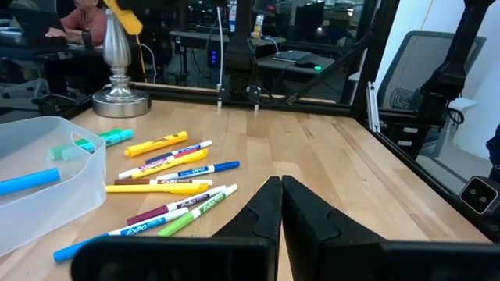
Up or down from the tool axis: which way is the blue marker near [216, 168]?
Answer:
down
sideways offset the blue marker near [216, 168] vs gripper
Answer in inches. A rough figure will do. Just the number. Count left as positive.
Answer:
+3
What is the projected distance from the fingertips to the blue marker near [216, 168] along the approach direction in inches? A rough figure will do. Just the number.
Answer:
11
